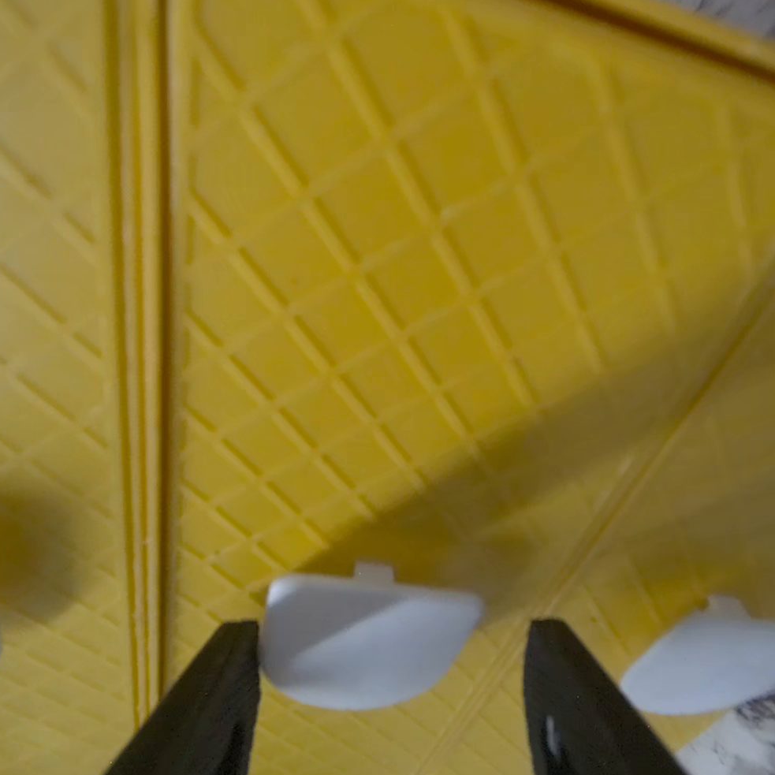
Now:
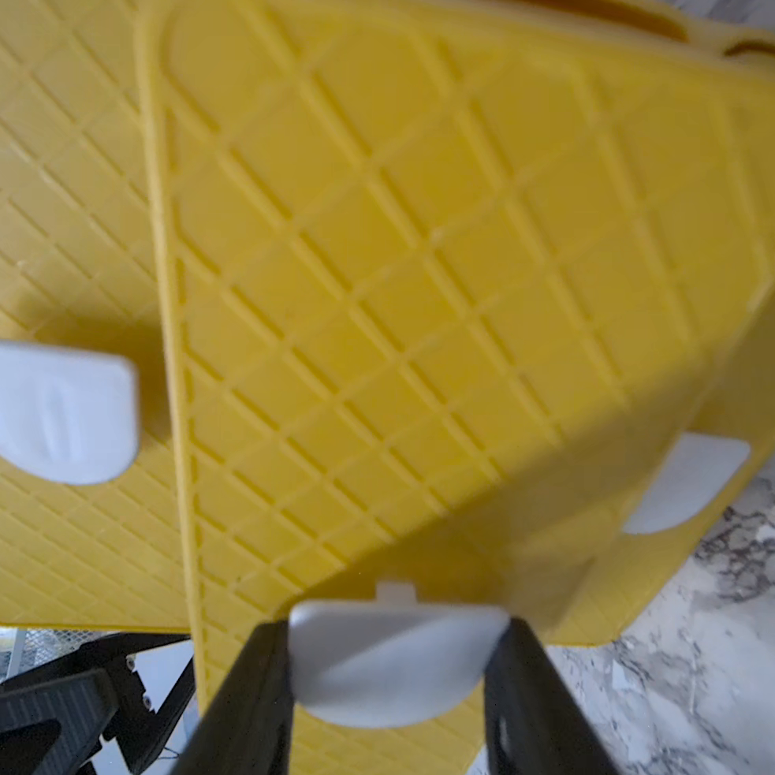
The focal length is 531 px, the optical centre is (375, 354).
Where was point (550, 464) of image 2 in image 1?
moved
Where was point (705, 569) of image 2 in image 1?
[750, 733]
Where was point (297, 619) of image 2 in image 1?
moved
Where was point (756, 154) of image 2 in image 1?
moved
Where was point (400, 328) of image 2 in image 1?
moved
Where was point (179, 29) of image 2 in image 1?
moved
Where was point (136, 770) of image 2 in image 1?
out of view
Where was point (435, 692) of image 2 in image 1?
moved
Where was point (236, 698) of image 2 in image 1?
on the gripper
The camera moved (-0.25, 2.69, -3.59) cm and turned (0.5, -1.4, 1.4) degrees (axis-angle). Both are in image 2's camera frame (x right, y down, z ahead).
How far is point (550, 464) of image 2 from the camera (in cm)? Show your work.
Match in image 1: it moved, so can't triangulate
Estimated depth ≈ 7.6 cm
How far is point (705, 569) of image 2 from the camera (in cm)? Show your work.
Match in image 1: (750, 733)
Lens distortion: small, but non-square pixels can throw off triangulation
Estimated depth ≈ 17.2 cm
